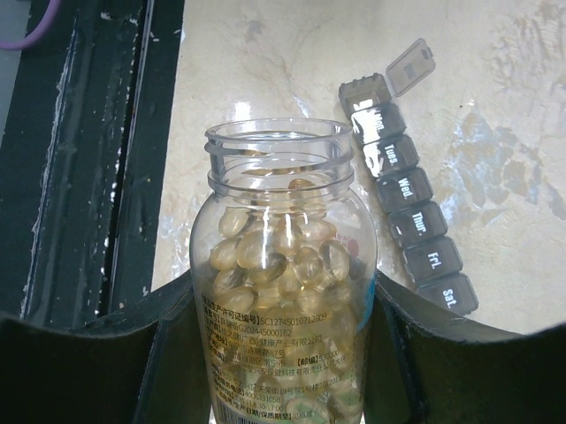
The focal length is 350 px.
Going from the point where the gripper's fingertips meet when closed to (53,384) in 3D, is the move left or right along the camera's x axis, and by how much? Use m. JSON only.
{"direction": "left", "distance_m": 0.029}

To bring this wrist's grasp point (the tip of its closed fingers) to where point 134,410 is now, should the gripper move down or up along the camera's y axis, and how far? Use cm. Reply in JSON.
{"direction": "down", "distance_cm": 1.9}

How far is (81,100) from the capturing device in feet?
1.035

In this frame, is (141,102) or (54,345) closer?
(54,345)

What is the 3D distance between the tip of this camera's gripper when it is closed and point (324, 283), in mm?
74

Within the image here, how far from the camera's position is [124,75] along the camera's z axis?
12.58 inches

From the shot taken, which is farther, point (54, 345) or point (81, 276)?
point (81, 276)

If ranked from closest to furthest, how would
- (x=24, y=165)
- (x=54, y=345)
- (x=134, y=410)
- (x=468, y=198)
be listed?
1. (x=54, y=345)
2. (x=134, y=410)
3. (x=468, y=198)
4. (x=24, y=165)

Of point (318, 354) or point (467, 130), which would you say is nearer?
point (318, 354)

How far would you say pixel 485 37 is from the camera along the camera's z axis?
1.003 feet

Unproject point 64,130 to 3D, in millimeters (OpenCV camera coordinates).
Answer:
(-204, -79, 310)

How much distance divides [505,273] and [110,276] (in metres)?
0.320

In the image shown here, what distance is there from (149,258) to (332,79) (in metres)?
0.224

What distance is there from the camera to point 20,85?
0.319 meters

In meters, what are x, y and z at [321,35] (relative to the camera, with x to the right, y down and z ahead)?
(0.029, -0.167, 0.317)

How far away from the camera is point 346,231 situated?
0.256ft

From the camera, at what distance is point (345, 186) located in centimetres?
7.9

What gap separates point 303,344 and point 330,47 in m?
0.301

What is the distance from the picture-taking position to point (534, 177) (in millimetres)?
281

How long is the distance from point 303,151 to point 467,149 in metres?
0.266

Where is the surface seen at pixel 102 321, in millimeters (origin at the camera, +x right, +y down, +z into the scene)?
(-41, 23, 76)

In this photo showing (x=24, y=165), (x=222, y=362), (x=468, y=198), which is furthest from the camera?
(x=24, y=165)

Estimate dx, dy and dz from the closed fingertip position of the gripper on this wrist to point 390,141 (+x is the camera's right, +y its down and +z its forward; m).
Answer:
(0.080, -0.077, 0.121)

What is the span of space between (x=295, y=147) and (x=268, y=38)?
0.962 feet

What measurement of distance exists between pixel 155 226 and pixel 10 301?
0.129 metres

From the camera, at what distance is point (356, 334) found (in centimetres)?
8.8

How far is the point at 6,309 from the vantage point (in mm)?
281
